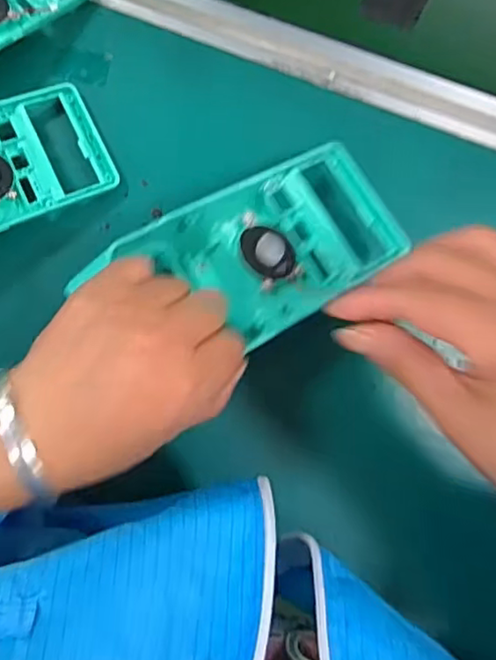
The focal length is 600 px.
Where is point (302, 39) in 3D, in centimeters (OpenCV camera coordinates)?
(3.8, -20.4, 40.3)

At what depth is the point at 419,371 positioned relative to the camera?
28.5 centimetres

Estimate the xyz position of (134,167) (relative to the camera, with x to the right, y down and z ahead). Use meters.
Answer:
(-0.074, -0.108, 0.374)

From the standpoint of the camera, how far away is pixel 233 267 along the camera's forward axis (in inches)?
13.70

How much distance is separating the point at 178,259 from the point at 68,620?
19.5 cm

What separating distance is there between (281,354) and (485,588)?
0.155 m

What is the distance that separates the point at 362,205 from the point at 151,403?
194mm

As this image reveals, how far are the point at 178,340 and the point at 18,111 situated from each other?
0.197 m

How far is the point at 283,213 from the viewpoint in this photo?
1.175 ft

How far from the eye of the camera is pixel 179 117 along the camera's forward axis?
0.388 meters

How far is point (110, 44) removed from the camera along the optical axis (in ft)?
1.226

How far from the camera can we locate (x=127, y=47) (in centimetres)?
37.8

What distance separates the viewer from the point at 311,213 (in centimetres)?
36.4

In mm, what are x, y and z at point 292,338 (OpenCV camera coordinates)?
(21, 0, 376)

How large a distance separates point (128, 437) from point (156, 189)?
0.180m

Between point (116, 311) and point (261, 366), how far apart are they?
0.133 m

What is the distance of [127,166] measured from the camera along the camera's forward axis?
0.372 m

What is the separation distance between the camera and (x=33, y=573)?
230 millimetres
